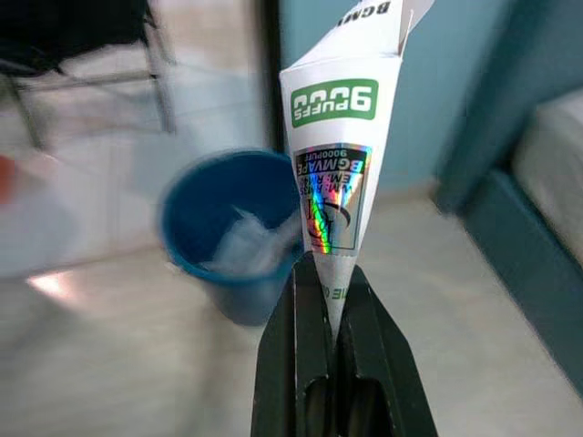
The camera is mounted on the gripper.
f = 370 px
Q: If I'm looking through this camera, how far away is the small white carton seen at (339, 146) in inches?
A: 2.8 inches
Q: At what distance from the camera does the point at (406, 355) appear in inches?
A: 2.8 inches
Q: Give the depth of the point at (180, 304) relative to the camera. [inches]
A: 33.4 inches
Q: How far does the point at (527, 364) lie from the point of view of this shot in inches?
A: 30.0 inches
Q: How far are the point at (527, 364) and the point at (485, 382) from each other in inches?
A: 4.0 inches
